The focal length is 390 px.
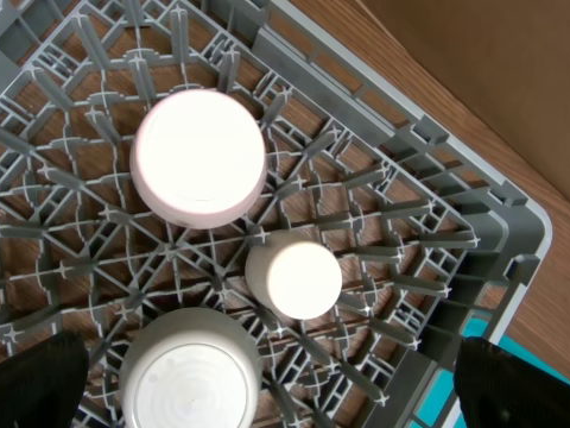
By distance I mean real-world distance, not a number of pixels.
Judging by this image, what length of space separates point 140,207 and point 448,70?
37.0 centimetres

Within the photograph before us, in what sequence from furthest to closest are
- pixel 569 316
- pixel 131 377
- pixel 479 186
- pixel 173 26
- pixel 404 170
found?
pixel 569 316
pixel 404 170
pixel 479 186
pixel 173 26
pixel 131 377

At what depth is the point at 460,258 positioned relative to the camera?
1.406 feet

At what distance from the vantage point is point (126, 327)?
0.350 m

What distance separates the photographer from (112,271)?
0.348 m

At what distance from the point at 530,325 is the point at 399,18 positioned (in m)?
0.388

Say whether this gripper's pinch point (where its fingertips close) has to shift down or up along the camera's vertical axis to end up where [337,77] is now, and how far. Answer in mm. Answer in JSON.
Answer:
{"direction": "up", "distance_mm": 159}

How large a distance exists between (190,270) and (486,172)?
0.933 feet

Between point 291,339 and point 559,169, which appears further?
point 559,169

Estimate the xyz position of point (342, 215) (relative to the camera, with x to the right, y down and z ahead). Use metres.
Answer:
(0.059, 0.002, 0.399)

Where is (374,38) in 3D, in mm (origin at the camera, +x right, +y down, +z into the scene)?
(103, -201, 444)

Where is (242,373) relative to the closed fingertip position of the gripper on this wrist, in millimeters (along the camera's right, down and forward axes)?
(-28, 87, 194)

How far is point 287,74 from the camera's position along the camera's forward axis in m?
0.386

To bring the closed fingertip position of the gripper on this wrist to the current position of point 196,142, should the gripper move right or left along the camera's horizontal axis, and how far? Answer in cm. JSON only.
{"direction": "left", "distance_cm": 6.5}

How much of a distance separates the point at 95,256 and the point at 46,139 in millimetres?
116

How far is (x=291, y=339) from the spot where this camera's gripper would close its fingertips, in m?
0.301

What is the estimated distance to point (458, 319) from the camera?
389 mm

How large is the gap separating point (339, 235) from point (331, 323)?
3.57 inches

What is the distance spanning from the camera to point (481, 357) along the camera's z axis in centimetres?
8.6

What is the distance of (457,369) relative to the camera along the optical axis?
9.7 centimetres

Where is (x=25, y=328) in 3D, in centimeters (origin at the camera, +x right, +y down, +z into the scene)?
(-21.0, 9.3, 30.3)

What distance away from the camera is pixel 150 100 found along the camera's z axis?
1.188 feet

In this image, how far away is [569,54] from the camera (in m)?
0.332

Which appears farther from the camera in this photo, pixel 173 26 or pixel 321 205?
pixel 321 205

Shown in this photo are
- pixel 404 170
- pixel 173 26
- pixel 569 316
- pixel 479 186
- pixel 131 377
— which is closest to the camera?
pixel 131 377

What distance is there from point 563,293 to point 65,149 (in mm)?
577
